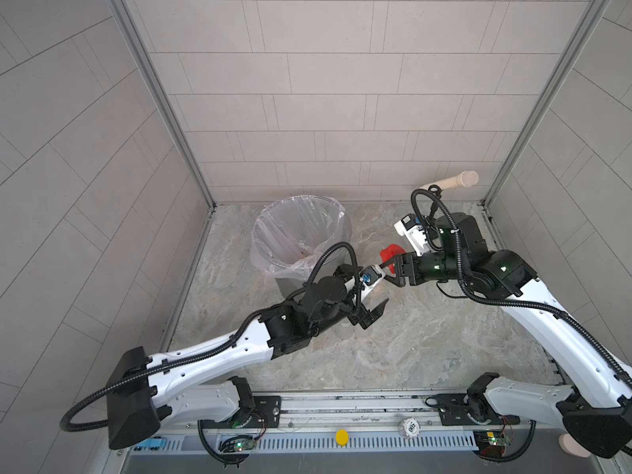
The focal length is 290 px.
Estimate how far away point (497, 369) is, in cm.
81.5
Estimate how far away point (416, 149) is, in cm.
107.6
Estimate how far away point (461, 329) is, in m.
0.89
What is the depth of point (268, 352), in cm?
49.0
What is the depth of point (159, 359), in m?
0.43
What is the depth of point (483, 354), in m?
0.84
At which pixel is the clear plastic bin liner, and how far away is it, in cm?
(286, 232), 88.9 cm
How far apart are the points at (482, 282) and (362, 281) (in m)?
0.20
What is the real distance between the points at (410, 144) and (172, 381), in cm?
97.4
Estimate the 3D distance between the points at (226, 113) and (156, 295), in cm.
62.1
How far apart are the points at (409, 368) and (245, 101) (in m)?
0.95
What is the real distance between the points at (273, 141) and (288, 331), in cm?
73.3
